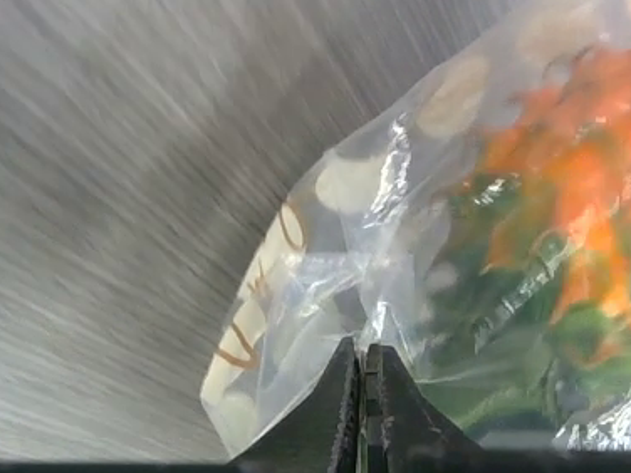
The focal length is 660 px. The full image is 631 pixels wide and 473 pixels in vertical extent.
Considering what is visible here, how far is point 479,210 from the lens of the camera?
0.613 ft

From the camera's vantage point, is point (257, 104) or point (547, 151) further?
point (257, 104)

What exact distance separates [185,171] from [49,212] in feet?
0.136

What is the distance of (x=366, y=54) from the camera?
242 mm

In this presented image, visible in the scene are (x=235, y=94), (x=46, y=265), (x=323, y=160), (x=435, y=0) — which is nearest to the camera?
(x=46, y=265)

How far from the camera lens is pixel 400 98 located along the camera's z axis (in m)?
0.260

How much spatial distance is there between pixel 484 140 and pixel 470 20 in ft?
0.354

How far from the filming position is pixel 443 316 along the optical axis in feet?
0.613

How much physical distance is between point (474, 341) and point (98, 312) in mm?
108

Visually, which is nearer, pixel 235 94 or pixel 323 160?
pixel 235 94

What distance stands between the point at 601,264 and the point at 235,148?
115 mm

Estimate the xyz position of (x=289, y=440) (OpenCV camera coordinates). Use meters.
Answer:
(-0.004, 0.029, 0.092)

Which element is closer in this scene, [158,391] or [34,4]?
[34,4]

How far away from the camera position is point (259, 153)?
0.721 ft

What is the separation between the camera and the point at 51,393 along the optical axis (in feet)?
0.625

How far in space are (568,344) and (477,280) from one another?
3.1cm

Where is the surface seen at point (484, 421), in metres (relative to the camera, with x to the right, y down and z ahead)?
(0.048, 0.053, 0.182)

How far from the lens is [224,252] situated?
222 millimetres

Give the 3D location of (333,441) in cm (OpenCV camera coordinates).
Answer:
(0.3, 2.9, 9.1)

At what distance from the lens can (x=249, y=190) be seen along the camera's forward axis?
0.222 m

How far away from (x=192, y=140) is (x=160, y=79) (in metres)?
0.020

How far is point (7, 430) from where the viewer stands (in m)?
0.184

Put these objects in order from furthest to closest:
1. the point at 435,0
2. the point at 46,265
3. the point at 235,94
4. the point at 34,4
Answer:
the point at 435,0, the point at 235,94, the point at 46,265, the point at 34,4
